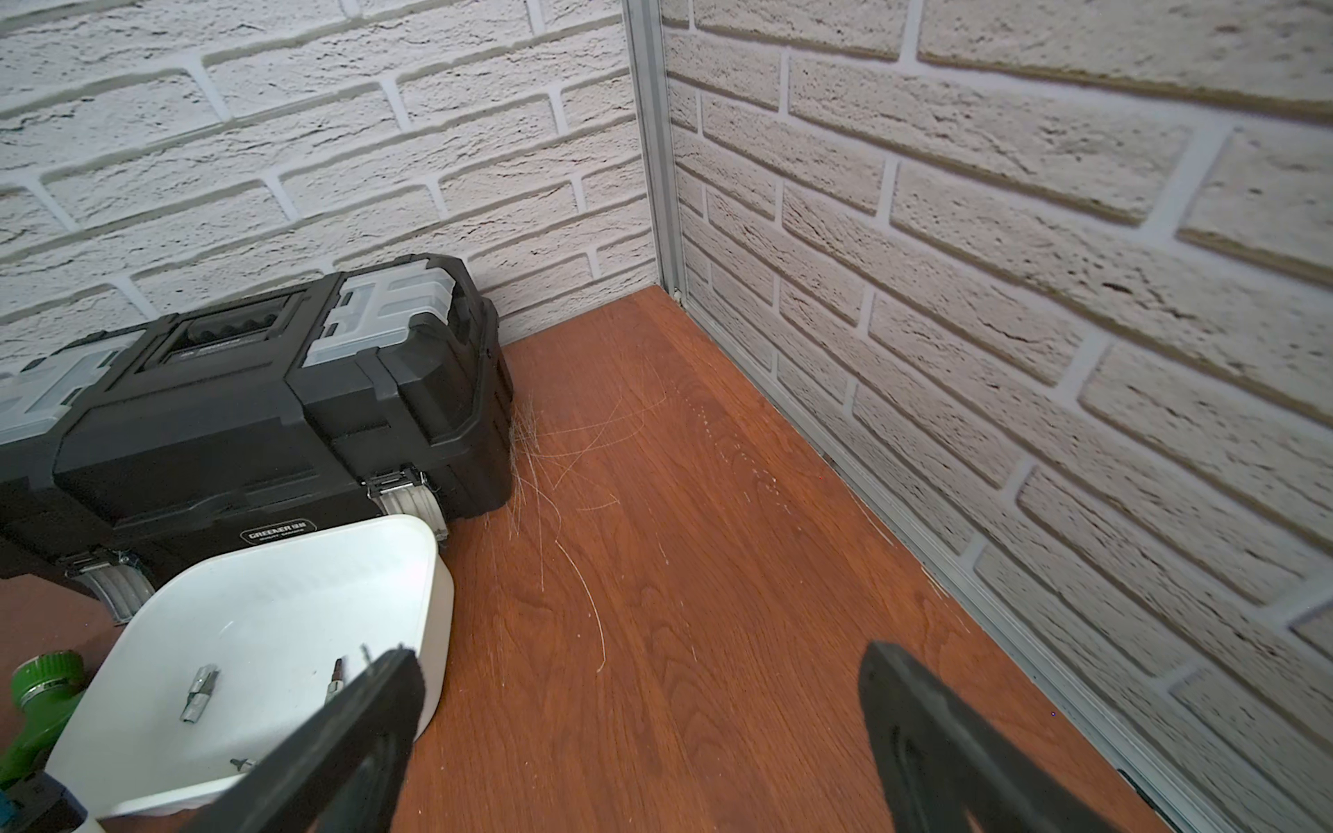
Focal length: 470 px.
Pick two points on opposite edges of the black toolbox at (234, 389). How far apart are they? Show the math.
Physical span ≈ 22.5 cm
Opposite edges: (213, 305), (272, 539)
Span in pixels = sqrt((272 - 213)^2 + (539 - 305)^2) = 241 px
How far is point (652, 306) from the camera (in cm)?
65.2
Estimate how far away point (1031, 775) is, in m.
0.065
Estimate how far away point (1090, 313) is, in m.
0.233
